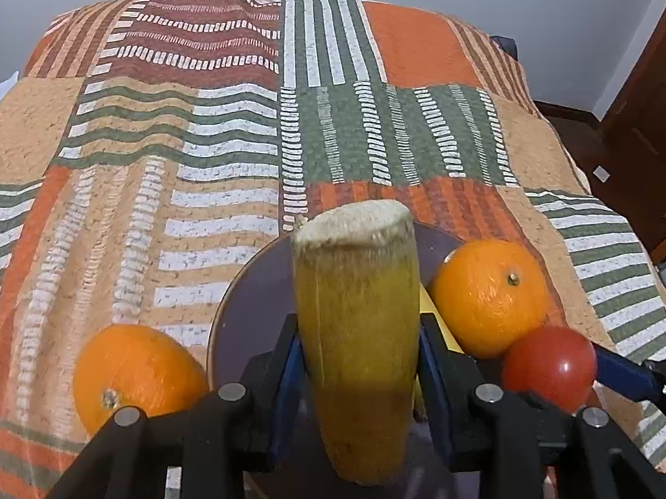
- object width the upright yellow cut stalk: 3.1 cm
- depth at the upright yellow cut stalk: 8.6 cm
